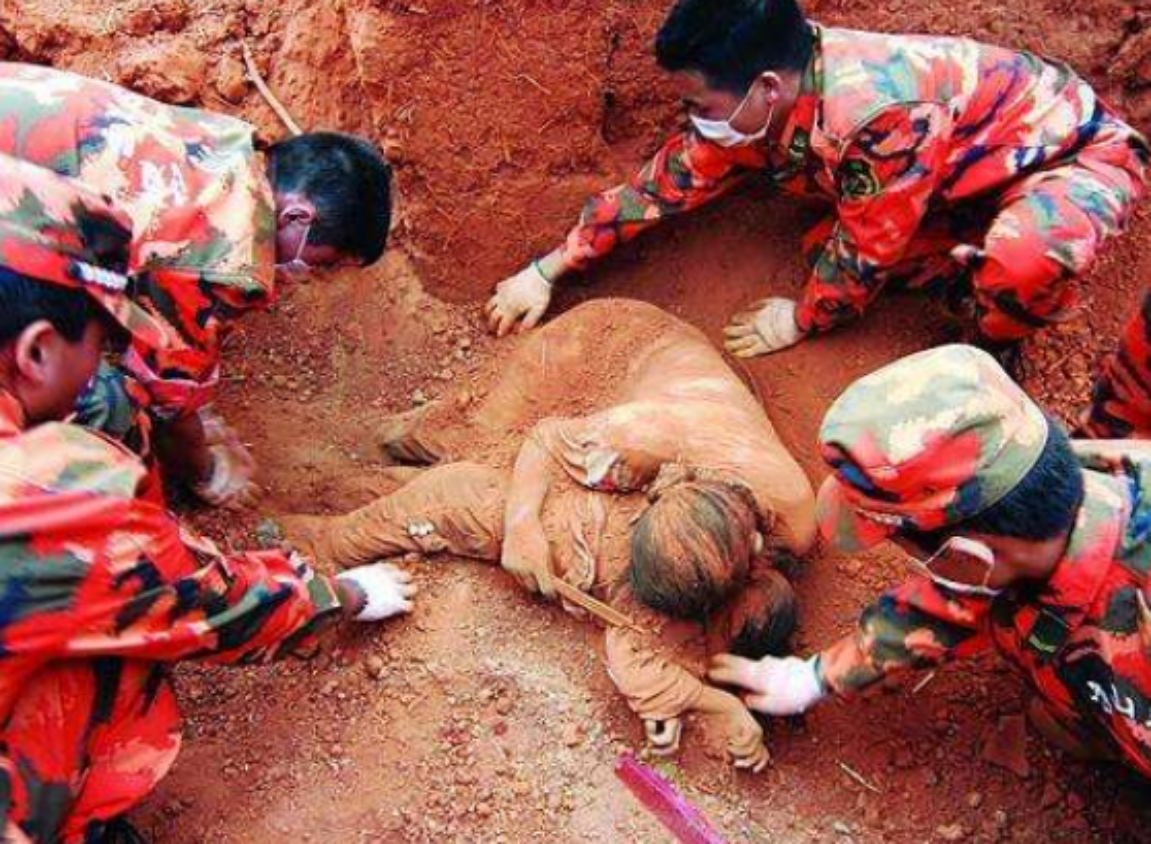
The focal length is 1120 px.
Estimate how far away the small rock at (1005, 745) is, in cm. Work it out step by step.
Edges: (1018, 714), (1018, 777)
Real span ≈ 19.4 cm
Span in the image = 777 - 714 = 63 px
Distance from the camera = focal length · real span / span in the image = 1120 · 19.4 / 63 = 344.9 cm
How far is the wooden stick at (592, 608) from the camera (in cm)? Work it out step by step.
Edges: (553, 579), (641, 632)
Real span ≈ 31.8 cm
Span in the image = √((641 - 553)² + (632 - 579)²) = 103 px
Distance from the camera = focal length · real span / span in the image = 1120 · 31.8 / 103 = 345.8 cm
